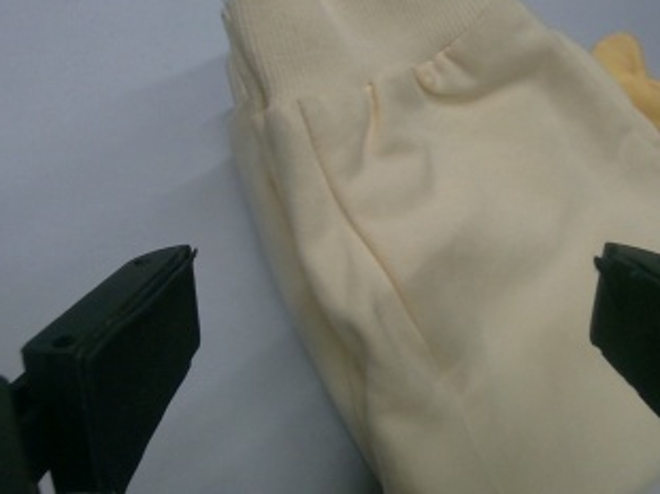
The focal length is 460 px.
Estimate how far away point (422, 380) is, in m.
0.112
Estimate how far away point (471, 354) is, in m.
0.125
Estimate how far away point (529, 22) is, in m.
0.151
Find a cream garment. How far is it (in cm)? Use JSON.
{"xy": [452, 156], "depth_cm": 14.8}
